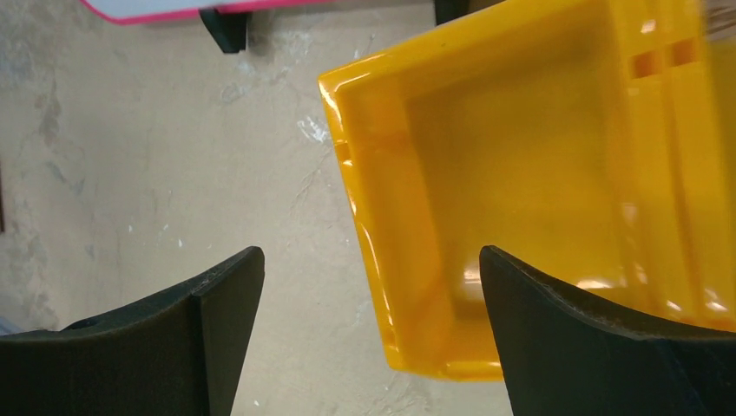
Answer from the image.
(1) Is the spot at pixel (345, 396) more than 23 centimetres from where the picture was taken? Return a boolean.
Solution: True
